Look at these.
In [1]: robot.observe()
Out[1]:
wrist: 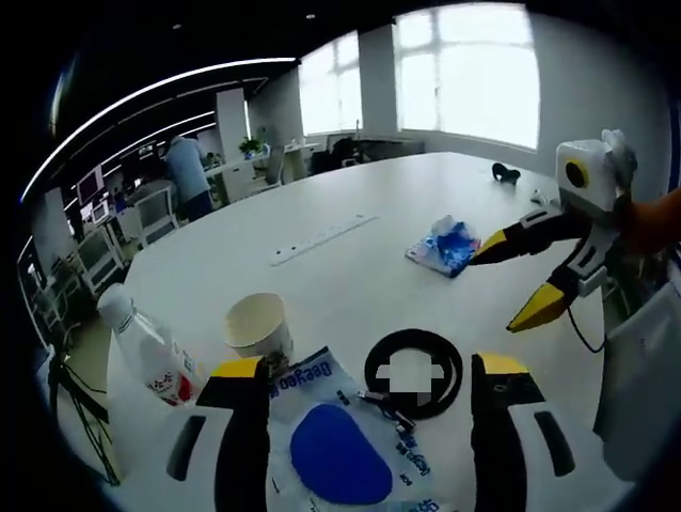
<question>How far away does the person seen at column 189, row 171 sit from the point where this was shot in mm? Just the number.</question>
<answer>1868</answer>
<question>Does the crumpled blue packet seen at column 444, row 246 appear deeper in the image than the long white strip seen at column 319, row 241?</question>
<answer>no</answer>
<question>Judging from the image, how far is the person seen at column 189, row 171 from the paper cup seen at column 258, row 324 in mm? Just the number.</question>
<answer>2439</answer>
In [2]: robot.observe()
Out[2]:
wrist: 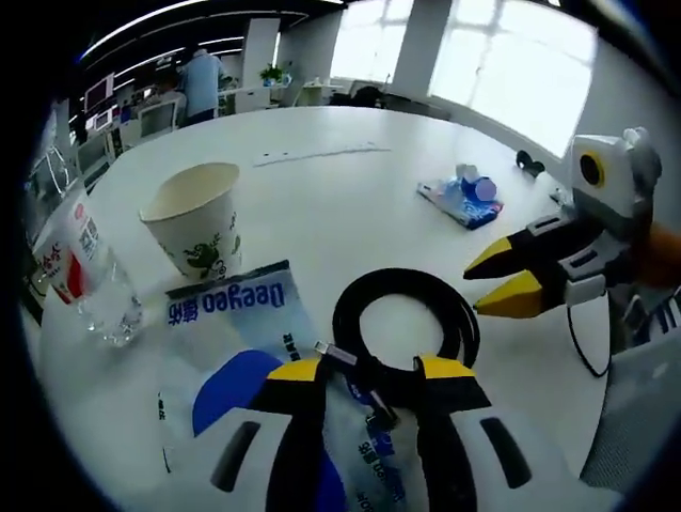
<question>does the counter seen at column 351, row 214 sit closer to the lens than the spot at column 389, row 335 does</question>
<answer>no</answer>
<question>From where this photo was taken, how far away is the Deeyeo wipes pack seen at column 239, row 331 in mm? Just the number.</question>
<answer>130</answer>
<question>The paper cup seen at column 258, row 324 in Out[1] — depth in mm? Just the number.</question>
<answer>218</answer>
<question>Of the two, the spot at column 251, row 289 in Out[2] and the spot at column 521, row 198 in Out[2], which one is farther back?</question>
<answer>spot at column 521, row 198 in Out[2]</answer>
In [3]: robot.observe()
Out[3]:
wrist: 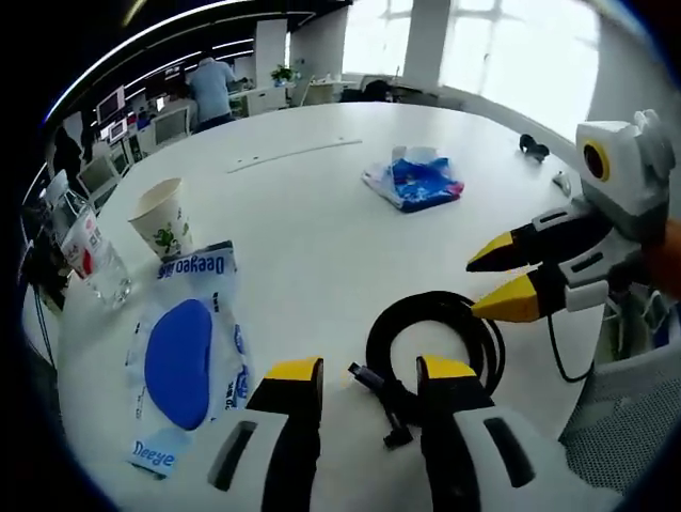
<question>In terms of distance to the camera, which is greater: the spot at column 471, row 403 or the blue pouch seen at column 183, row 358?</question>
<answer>blue pouch seen at column 183, row 358</answer>
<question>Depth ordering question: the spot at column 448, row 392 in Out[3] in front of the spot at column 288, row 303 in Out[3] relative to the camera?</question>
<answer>yes</answer>
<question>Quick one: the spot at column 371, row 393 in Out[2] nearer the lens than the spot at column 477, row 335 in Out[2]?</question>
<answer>yes</answer>
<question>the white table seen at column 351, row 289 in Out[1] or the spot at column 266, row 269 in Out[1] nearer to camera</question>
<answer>white table seen at column 351, row 289 in Out[1]</answer>
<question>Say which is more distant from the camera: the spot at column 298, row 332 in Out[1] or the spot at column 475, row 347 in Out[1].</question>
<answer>spot at column 298, row 332 in Out[1]</answer>
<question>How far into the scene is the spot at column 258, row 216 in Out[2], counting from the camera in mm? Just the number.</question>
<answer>230</answer>
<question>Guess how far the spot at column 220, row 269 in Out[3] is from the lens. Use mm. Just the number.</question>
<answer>195</answer>
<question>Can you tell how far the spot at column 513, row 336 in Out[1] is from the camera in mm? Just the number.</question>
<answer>218</answer>
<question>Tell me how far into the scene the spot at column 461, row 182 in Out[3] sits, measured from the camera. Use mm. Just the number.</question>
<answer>309</answer>
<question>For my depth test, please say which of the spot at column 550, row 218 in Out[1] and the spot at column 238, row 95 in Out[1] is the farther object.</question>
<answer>spot at column 238, row 95 in Out[1]</answer>
